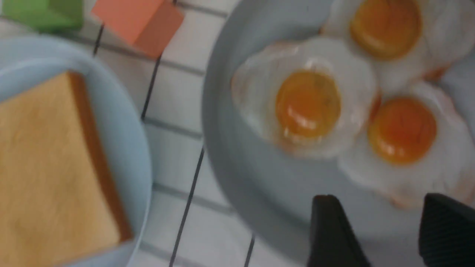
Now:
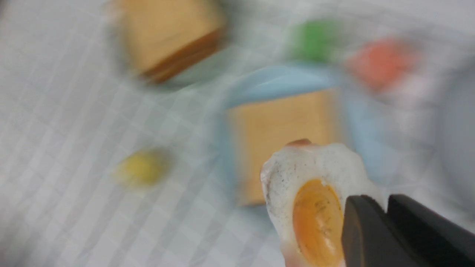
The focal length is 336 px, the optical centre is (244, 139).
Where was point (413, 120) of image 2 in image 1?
[181, 94]
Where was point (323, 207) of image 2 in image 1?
moved
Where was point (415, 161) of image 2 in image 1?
[196, 149]
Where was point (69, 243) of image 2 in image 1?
out of view
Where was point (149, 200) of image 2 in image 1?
out of view
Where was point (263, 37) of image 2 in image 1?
out of view
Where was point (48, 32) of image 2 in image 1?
out of view
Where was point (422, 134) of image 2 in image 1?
[196, 110]
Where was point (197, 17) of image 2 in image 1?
out of view
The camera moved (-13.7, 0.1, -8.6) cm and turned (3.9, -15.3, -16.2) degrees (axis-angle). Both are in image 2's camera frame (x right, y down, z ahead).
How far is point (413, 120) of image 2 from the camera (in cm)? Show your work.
Same point in image 1: (181, 94)
Lens distortion: small
With the camera's turn undone = (181, 94) rotated by (-3.9, 15.3, 16.2) degrees = (282, 114)
Shift in x = 282 - 413 = -131 px
Pixels from centre = 282 - 244 = 38 px
Depth = (focal length × move right - pixels from centre × move ahead) / shift = (336 × (-13.7) - 38 × (-8.6)) / (-131) = (-4603.2 - (-326.8)) / (-131) = -4276.4 / (-131) = 32.6 cm
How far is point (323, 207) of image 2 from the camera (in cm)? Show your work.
Same point in image 1: it moved, so can't triangulate
Estimated depth ≈ 15.4 cm
